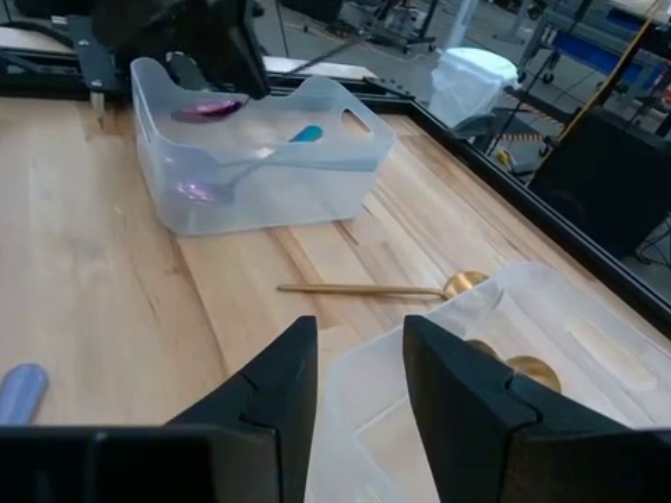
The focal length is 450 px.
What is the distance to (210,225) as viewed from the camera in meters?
0.35

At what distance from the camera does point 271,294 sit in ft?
1.05

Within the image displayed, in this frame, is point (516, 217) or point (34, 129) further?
point (516, 217)

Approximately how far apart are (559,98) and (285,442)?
15.473 feet

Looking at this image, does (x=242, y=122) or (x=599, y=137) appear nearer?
(x=242, y=122)

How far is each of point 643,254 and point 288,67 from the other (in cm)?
245.7

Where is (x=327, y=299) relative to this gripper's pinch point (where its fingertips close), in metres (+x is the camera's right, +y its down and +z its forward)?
(-0.014, 0.016, 0.221)

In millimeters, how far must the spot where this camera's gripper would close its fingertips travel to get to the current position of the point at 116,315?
213

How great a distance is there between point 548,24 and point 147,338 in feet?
15.28

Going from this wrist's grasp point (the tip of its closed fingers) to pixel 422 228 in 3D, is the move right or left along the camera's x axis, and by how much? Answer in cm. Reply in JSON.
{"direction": "right", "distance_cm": 7.6}

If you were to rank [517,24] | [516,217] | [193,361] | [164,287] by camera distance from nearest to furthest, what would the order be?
1. [193,361]
2. [164,287]
3. [516,217]
4. [517,24]

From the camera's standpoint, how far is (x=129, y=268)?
0.979ft

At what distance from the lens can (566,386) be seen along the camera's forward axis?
33.2 cm

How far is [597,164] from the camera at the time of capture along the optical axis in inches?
84.55

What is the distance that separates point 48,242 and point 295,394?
0.29 metres

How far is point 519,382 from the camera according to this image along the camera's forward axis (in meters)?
0.07

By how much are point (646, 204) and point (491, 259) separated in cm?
208.0

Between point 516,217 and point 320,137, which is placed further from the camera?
point 516,217

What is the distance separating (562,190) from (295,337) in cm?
250.3

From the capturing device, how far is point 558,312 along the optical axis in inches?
15.77

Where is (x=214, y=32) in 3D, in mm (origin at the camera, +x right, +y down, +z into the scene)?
(-86, -156, 320)

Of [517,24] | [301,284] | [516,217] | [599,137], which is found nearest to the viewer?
[301,284]

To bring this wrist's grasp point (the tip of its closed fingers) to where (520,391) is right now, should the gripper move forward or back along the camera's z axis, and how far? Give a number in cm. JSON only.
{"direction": "back", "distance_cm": 4.0}

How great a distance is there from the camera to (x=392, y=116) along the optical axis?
2.144ft

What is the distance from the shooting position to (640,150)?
201.3 centimetres

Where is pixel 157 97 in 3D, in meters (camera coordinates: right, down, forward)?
(-0.163, -0.141, 0.411)

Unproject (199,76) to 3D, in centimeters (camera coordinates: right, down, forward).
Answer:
(-15.1, -19.4, 49.9)
